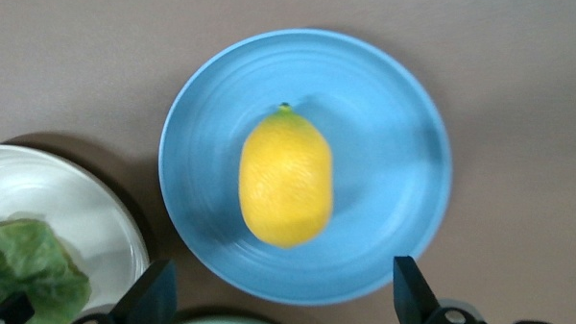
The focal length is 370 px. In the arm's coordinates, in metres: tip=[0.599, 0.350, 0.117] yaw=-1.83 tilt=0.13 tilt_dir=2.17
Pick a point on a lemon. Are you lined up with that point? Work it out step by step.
Lemon: pixel (286, 159)
Spot straight below the gripper: (297, 213)
Offset right in the picture ≈ -0.006 m
Offset up in the picture ≈ 0.030 m
Picture right, in the arm's axes = (cos(yaw), sin(yaw)) = (cos(-1.83), sin(-1.83)) = (-0.256, -0.967)
Picture up, in the arm's axes = (-sin(yaw), cos(yaw)) = (0.967, -0.256)
Move = offset right × picture right + offset up × picture up = -0.006 × (-0.256, -0.967) + 0.030 × (0.967, -0.256) = (0.031, -0.002) m
Goal = tip + move = (0.599, 0.350) + (0.031, -0.002) = (0.630, 0.348) m
Length of the move = √(0.031² + (-0.002)²) = 0.031 m
Lined up (within 0.02 m)? 0.031 ≥ 0.02, so no
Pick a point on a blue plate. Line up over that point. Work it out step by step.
Blue plate: pixel (378, 120)
Spot straight below the gripper: (297, 213)
Offset right in the picture ≈ 0.051 m
Offset up in the picture ≈ 0.042 m
Picture right, in the arm's axes = (cos(yaw), sin(yaw)) = (cos(-1.83), sin(-1.83)) = (-0.256, -0.967)
Picture up, in the arm's axes = (-sin(yaw), cos(yaw)) = (0.967, -0.256)
Move = offset right × picture right + offset up × picture up = 0.051 × (-0.256, -0.967) + 0.042 × (0.967, -0.256) = (0.028, -0.060) m
Goal = tip + move = (0.599, 0.350) + (0.028, -0.060) = (0.627, 0.290) m
Length of the move = √(0.028² + (-0.060)²) = 0.066 m
Already lined up (within 0.02 m)? 0.066 ≥ 0.02, so no
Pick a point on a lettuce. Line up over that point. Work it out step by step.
Lettuce: pixel (36, 267)
Spot straight below the gripper: (297, 213)
Offset right in the picture ≈ -0.198 m
Offset up in the picture ≈ -0.063 m
Picture right, in the arm's axes = (cos(yaw), sin(yaw)) = (cos(-1.83), sin(-1.83)) = (-0.256, -0.967)
Picture up, in the arm's axes = (-sin(yaw), cos(yaw)) = (0.967, -0.256)
Move = offset right × picture right + offset up × picture up = -0.198 × (-0.256, -0.967) + (-0.063) × (0.967, -0.256) = (-0.010, 0.208) m
Goal = tip + move = (0.599, 0.350) + (-0.010, 0.208) = (0.589, 0.558) m
Length of the move = √((-0.010)² + 0.208²) = 0.208 m
Already lined up (within 0.02 m)? 0.208 ≥ 0.02, so no
